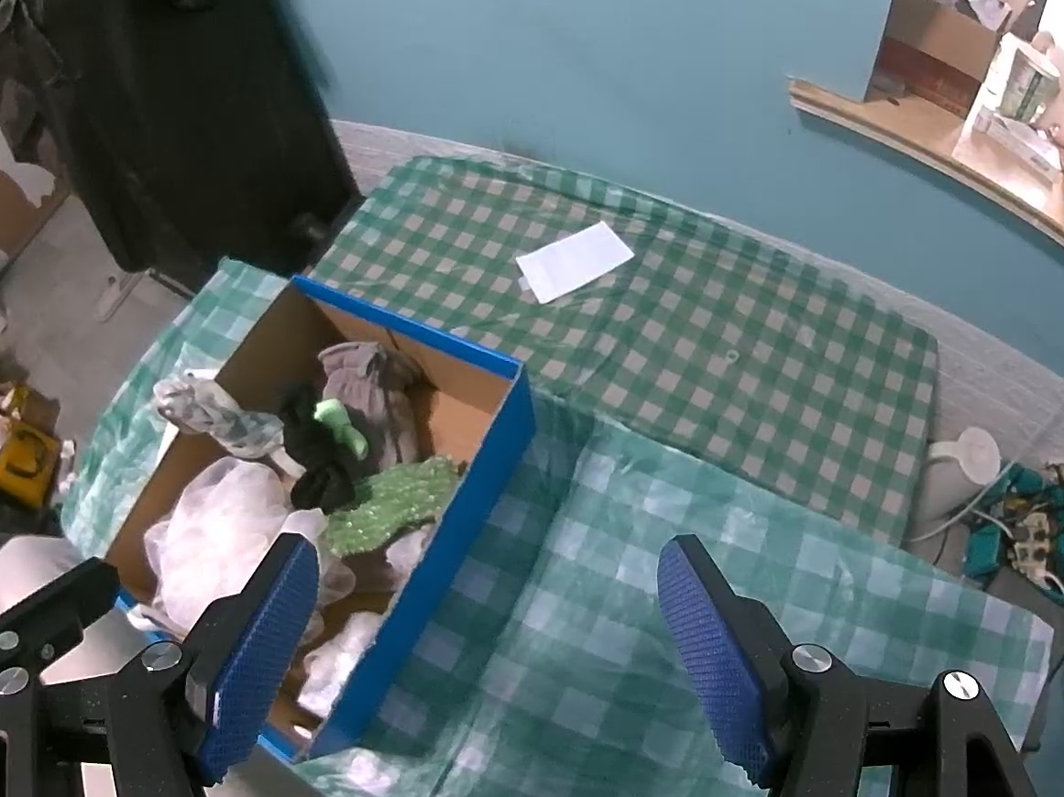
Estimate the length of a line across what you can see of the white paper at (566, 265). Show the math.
Physical size ~ 20.4 cm
Endpoints: (520, 285), (623, 241)
Size in pixels = sqrt((623 - 520)**2 + (285 - 241)**2) = 112 px
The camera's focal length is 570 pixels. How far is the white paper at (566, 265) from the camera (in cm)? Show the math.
Distance from the camera = focal length * physical size / size in pixels = 570 * 20.4 / 112 = 103.8 cm
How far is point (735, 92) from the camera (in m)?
0.683
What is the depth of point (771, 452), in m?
0.774
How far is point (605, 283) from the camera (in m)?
0.942
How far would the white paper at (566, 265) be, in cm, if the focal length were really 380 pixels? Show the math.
Distance from the camera = focal length * physical size / size in pixels = 380 * 20.4 / 112 = 69.2 cm
